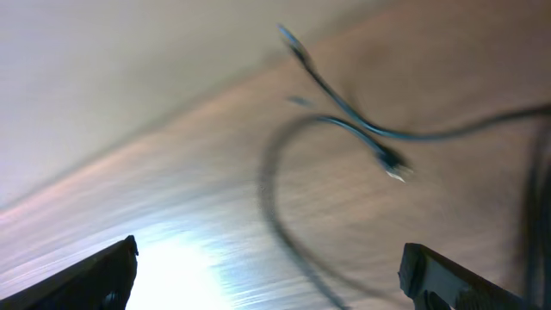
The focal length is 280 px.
Whats the length of the small plug at (391, 159)
[cm] A rough figure will do.
3 cm.
